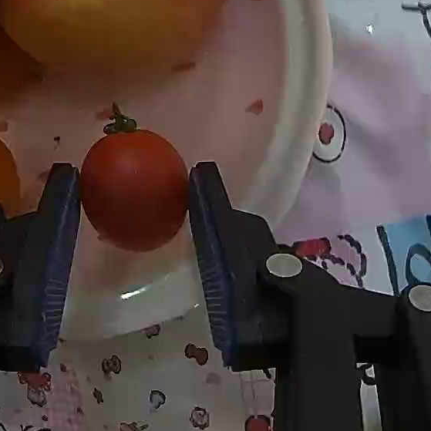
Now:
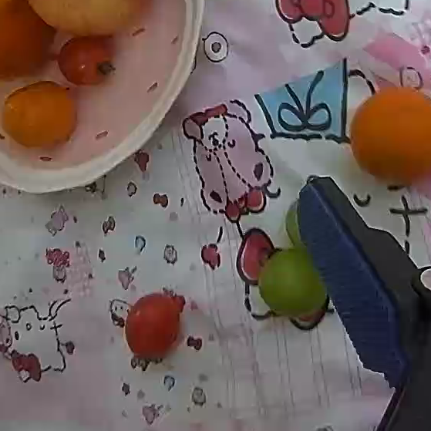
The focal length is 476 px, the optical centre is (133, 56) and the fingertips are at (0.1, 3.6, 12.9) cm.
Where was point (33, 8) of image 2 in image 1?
[0, 26]
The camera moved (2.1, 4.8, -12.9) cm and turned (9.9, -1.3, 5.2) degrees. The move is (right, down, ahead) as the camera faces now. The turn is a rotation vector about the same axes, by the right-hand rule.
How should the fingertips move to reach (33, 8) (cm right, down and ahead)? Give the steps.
Same point in image 1: (0, 26)
Lens distortion: small
Corrected for the turn = (0, 26) rotated by (-9.9, 1.3, -5.2) degrees = (12, 120)
Parallax in y = 120 - 8 = 112 px
Pixels from centre = 120 - 56 = 64 px
Depth = (focal length · move down - pixels from centre · move ahead) / parallax = (476 · 4.8 - 64 · (-12.9)) / 112 = (2284.8 - (-825.6)) / 112 = 3110.4 / 112 = 27.8 cm
Right of the camera = (x - centre x) · depth / focal length = (33 - 133) · 27.8 / 476 = -5.8 cm
Down from the camera = (y - centre y) · depth / focal length = (8 - 56) · 27.8 / 476 = -2.8 cm
From the fingertips = (right, down, depth) - fingertips = (-5.8, -2.8, 27.8) - (0.1, 3.6, 12.9) = (-5.9, -6.4, 14.9) cm
Between the fingers? no
